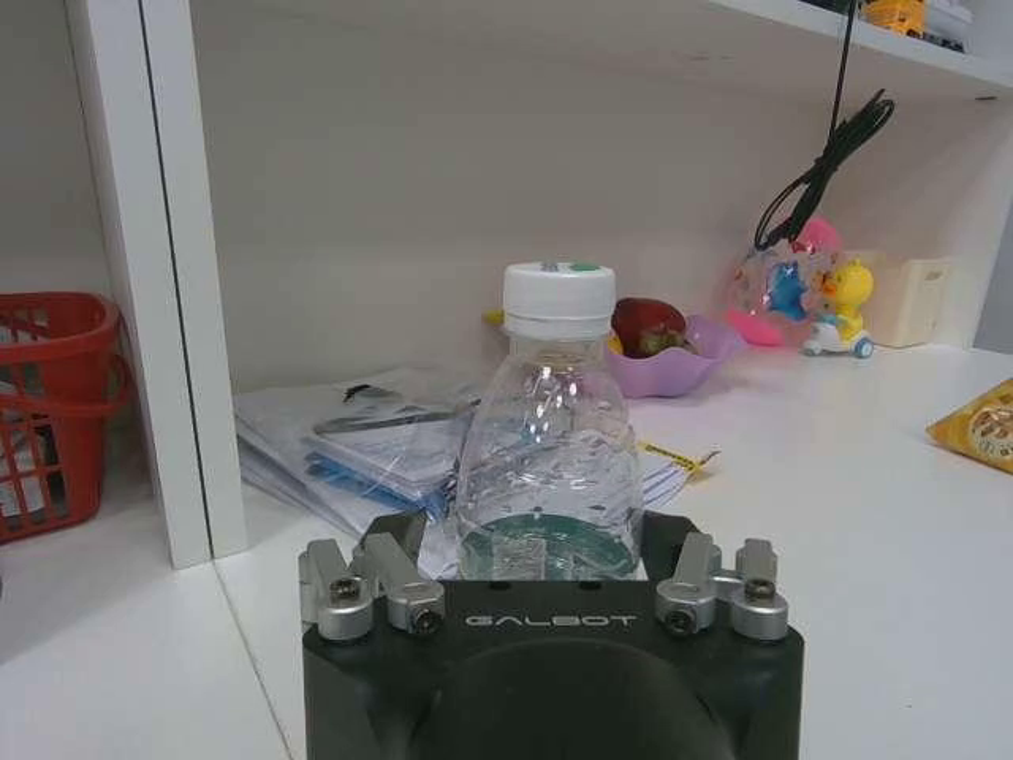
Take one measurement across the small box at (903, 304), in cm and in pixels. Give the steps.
True span ≈ 11.8 cm
Edge pixels: (893, 346), (915, 260)
Apparent span = √((915 − 893)² + (346 − 260)²) = 89 px
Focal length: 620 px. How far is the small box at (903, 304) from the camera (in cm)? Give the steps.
Distance = focal length × true span / apparent span = 620 × 11.8 / 89 = 82.2 cm
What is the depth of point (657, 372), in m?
0.582
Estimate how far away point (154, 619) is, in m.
0.291
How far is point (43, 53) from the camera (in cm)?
42.0
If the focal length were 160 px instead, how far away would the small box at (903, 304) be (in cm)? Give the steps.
Distance = focal length × true span / apparent span = 160 × 11.8 / 89 = 21.2 cm
